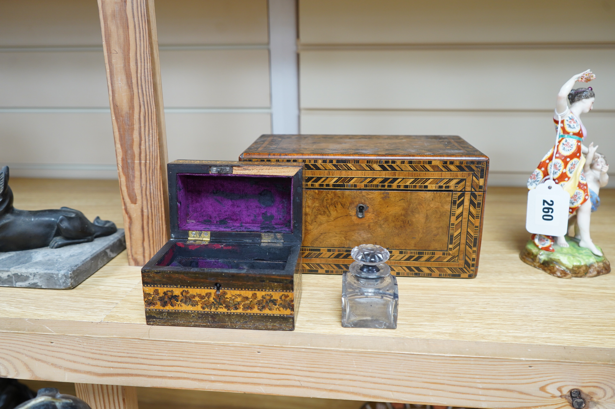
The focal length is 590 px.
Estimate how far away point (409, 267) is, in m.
0.57
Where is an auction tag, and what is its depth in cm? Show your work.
Pixel: (548, 210)
Edge pixels: (547, 235), (549, 179)
Size in pixels = √((549 − 547)² + (235 − 179)²) = 56 px
Physical size ≈ 5.3 cm
Distance = focal length × physical size ÷ size in pixels = 590 × 5.3 ÷ 56 = 55.8 cm
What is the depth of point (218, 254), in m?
0.55
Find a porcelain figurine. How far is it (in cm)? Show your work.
Pixel: (575, 185)
Edge pixels: (566, 276), (575, 75)
Size in pixels = √((575 − 566)² + (276 − 75)²) = 201 px
Physical size ≈ 19.3 cm
Distance = focal length × physical size ÷ size in pixels = 590 × 19.3 ÷ 201 = 56.7 cm
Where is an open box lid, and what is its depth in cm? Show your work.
Pixel: (235, 200)
Edge pixels: (169, 197), (302, 204)
Size in pixels = √((302 − 169)² + (204 − 197)²) = 133 px
Physical size ≈ 12.6 cm
Distance = focal length × physical size ÷ size in pixels = 590 × 12.6 ÷ 133 = 55.9 cm
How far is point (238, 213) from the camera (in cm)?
56.7
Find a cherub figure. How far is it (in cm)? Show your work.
Pixel: (595, 174)
Edge pixels: (592, 142), (595, 210)
Size in pixels = √((595 − 592)² + (210 − 142)²) = 68 px
Physical size ≈ 6.7 cm
Distance = focal length × physical size ÷ size in pixels = 590 × 6.7 ÷ 68 = 58.1 cm
